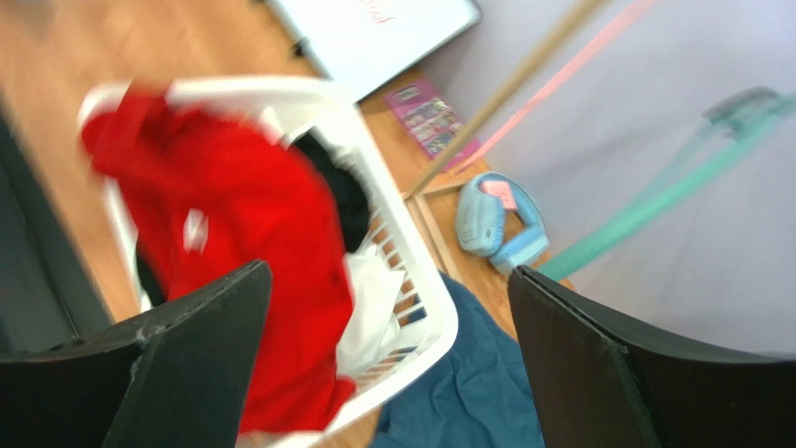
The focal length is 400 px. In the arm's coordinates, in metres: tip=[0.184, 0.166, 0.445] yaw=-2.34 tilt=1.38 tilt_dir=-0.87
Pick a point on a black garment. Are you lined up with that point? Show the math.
Black garment: at (346, 188)
Spot straight below the gripper: (274, 359)
Error right in the picture ~ 0.069 m
Error up in the picture ~ 0.213 m
Picture right, in the arm's axes = (cos(yaw), sin(yaw)) = (cos(-2.34), sin(-2.34)) = (-0.696, -0.718)
Picture up, in the arm's axes = (-sin(yaw), cos(yaw)) = (0.718, -0.696)
Move = error right * picture right + error up * picture up = 0.069 * (-0.696, -0.718) + 0.213 * (0.718, -0.696) = (0.105, -0.198) m
New position = tip + move = (0.184, 0.166) + (0.105, -0.198) = (0.289, -0.032) m
Distance to move = sqrt(0.105**2 + (-0.198)**2) = 0.224 m
Lined up (within 0.02 m)? 0.224 >= 0.02, so no
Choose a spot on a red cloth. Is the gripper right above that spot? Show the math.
Red cloth: at (189, 160)
Spot straight below the gripper: (274, 359)
Error right in the picture ~ -0.103 m
Error up in the picture ~ 0.176 m
Picture right, in the arm's axes = (cos(yaw), sin(yaw)) = (cos(-2.34), sin(-2.34)) = (-0.696, -0.718)
Picture up, in the arm's axes = (-sin(yaw), cos(yaw)) = (0.718, -0.696)
Move = error right * picture right + error up * picture up = -0.103 * (-0.696, -0.718) + 0.176 * (0.718, -0.696) = (0.198, -0.049) m
New position = tip + move = (0.184, 0.166) + (0.198, -0.049) = (0.382, 0.117) m
Distance to move = sqrt(0.198**2 + (-0.049)**2) = 0.204 m
Lined up (within 0.02 m)? 0.204 >= 0.02, so no
